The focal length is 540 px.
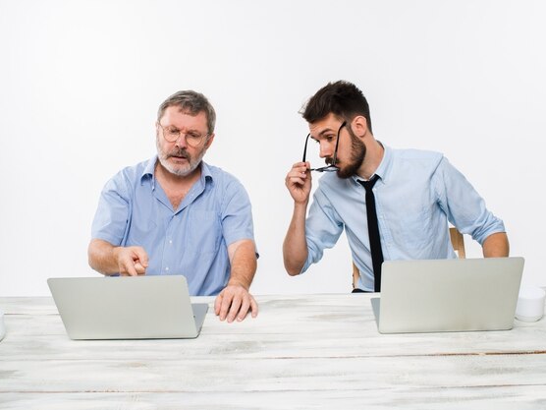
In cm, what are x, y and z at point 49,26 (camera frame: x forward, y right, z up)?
(304, -126, 101)

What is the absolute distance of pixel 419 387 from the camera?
0.96 m

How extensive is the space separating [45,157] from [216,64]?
3.77ft

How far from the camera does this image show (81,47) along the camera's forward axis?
307 cm

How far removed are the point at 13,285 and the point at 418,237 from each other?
2.56 metres

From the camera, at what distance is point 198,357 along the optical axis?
1098 millimetres

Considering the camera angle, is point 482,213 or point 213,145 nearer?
point 482,213

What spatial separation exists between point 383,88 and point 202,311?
204 cm

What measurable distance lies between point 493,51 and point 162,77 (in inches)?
71.5

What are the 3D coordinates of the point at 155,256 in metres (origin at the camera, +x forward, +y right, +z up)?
(2.05, -0.44, -0.19)

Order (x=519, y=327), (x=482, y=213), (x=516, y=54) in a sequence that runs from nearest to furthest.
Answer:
(x=519, y=327), (x=482, y=213), (x=516, y=54)

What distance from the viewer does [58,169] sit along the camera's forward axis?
10.5 feet

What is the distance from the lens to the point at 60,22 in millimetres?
3041

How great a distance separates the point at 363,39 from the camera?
2.98m

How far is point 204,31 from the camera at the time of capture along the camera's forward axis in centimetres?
303

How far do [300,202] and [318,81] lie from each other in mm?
1244

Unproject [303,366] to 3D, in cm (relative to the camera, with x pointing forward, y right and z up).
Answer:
(105, 6, -31)

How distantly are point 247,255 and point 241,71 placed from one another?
1.48 metres

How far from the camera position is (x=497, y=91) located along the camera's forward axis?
118 inches

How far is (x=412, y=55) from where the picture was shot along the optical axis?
117 inches

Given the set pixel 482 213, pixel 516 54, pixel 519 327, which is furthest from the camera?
pixel 516 54

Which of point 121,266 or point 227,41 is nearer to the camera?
point 121,266
